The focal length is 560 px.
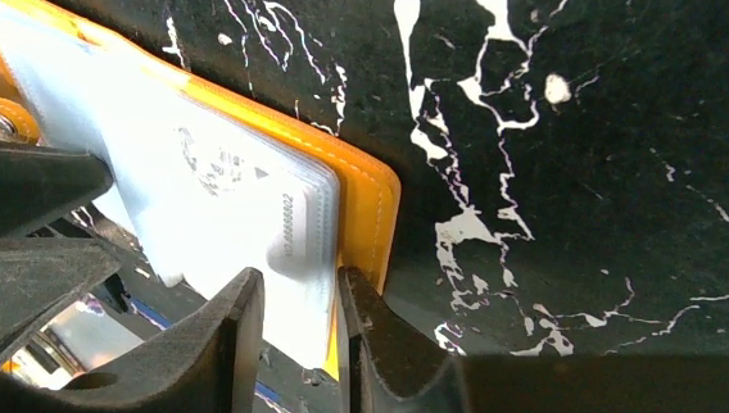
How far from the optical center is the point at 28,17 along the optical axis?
153 mm

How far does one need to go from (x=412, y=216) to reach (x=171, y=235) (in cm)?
10.2

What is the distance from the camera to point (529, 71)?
0.086m

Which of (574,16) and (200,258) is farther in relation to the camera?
(200,258)

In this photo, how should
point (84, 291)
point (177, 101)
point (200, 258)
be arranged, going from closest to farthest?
1. point (177, 101)
2. point (84, 291)
3. point (200, 258)

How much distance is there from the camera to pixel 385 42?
98mm

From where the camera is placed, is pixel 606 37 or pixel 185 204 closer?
pixel 606 37

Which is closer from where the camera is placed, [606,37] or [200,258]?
[606,37]

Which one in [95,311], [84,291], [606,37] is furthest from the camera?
[95,311]

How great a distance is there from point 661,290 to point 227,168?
0.328 ft

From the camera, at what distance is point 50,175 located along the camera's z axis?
0.184 meters

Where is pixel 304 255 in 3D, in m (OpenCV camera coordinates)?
(-0.016, 0.013, 0.147)

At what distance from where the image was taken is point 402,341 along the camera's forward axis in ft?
0.300

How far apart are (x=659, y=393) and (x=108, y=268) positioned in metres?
0.164

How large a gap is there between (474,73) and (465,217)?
0.033m

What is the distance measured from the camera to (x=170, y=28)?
13.0 centimetres

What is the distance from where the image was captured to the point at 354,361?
10.1 cm

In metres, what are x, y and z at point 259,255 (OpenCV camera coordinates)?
(-0.031, 0.014, 0.161)

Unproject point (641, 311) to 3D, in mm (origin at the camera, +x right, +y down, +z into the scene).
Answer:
(50, 19, 105)

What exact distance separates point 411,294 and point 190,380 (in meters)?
0.079

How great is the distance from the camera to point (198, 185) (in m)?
0.157

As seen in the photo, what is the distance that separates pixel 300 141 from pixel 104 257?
0.082 m

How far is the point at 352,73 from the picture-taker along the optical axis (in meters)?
0.107
